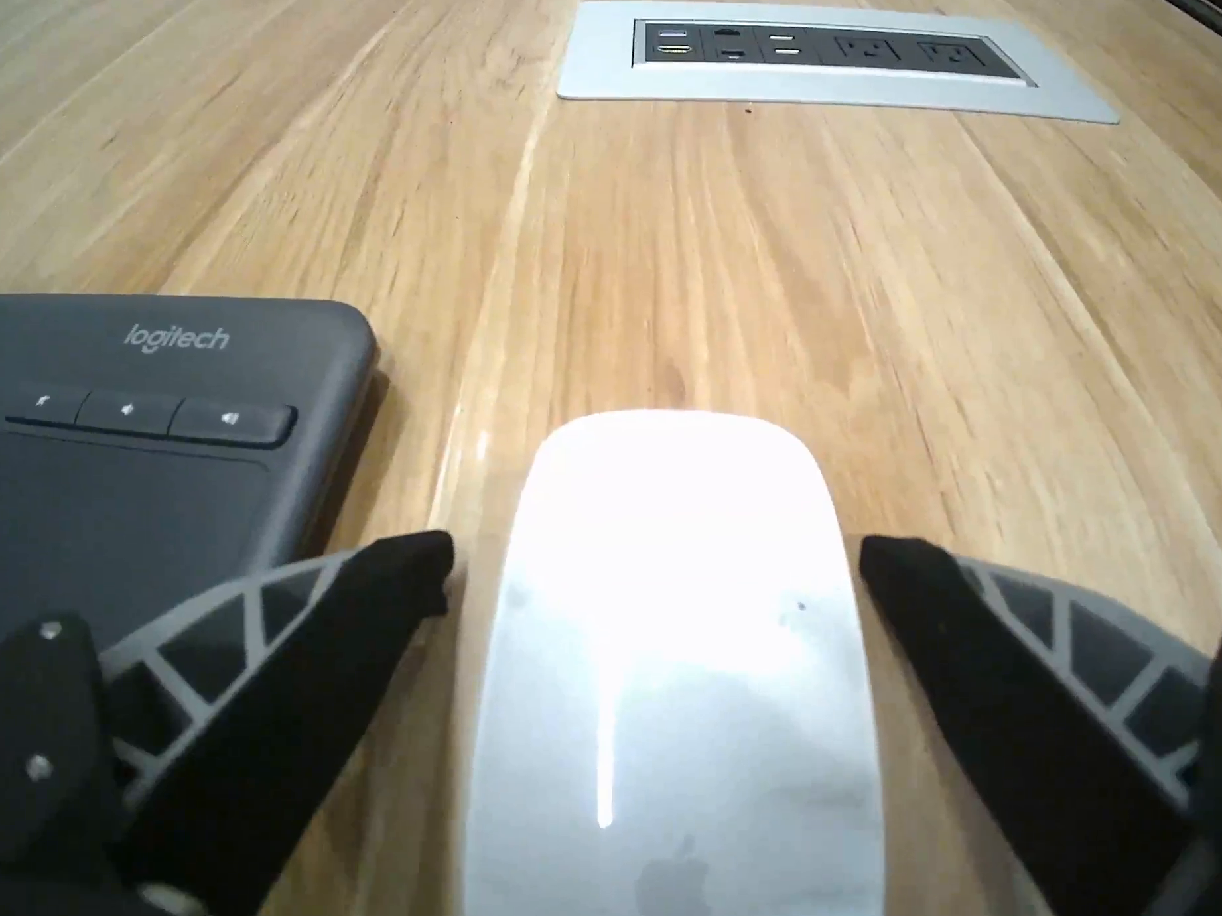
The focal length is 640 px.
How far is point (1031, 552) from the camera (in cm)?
12.4
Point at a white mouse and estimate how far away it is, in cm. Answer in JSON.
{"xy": [677, 861], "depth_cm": 7.5}
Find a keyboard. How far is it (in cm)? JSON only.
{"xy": [93, 455], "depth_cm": 11.4}
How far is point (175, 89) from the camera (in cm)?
27.7
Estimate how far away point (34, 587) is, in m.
0.096
